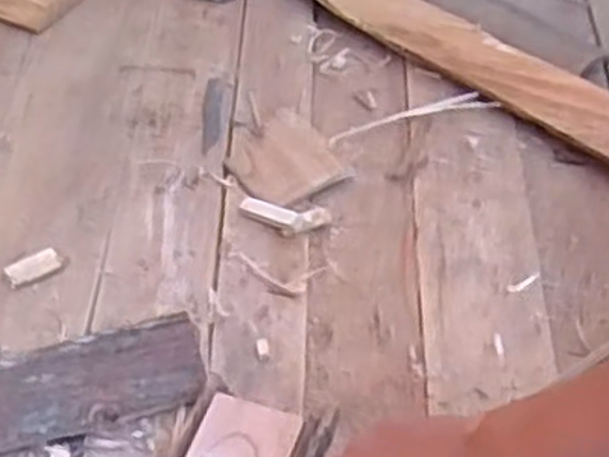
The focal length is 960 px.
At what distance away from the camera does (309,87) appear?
0.887 meters

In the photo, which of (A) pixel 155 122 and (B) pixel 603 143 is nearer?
(B) pixel 603 143

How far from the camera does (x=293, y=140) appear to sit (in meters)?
0.834

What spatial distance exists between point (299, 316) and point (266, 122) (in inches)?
8.80

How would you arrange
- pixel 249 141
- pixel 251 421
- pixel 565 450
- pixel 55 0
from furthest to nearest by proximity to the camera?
pixel 55 0 > pixel 249 141 > pixel 251 421 > pixel 565 450

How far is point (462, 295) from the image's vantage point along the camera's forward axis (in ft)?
2.363

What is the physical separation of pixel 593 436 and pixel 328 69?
0.600 m

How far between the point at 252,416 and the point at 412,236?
0.800ft

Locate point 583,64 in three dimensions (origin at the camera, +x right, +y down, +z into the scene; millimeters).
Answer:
(249, -146, 864)

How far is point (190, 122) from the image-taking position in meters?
0.877

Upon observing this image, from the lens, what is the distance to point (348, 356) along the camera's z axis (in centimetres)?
69.0

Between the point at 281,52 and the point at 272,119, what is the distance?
9.4cm

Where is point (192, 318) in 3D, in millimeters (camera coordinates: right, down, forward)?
(-84, 67, 716)

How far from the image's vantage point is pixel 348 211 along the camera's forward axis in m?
0.797

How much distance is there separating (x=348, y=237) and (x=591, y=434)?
0.413 metres

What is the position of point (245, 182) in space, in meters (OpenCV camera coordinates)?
(-0.050, -0.038, 0.814)

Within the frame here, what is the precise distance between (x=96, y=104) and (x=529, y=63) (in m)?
0.399

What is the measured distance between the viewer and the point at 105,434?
648mm

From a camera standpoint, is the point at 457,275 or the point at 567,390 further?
the point at 457,275

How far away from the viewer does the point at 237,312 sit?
72.7 centimetres

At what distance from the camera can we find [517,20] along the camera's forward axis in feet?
2.919

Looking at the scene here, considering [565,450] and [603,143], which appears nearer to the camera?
[565,450]

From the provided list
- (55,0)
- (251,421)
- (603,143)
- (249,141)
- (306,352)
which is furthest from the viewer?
(55,0)
